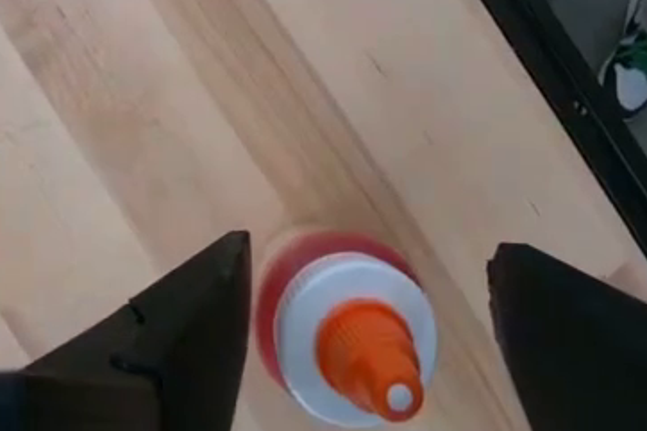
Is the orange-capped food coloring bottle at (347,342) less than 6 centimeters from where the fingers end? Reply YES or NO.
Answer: YES
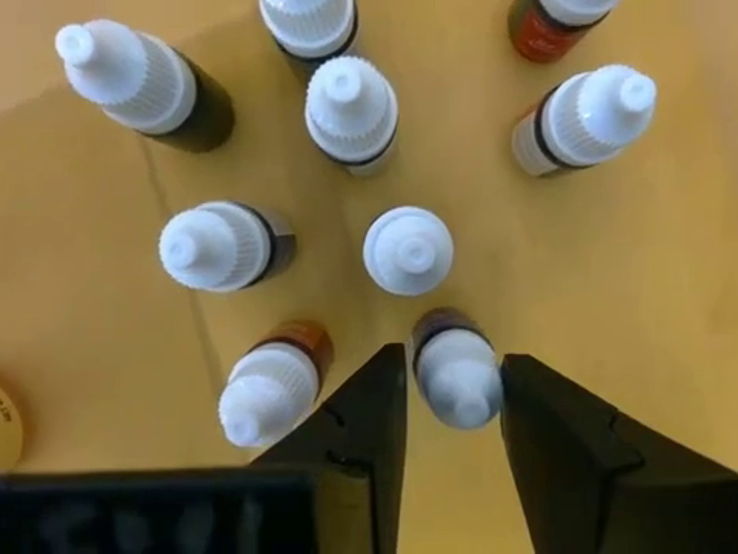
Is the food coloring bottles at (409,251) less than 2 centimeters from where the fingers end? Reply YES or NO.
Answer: NO
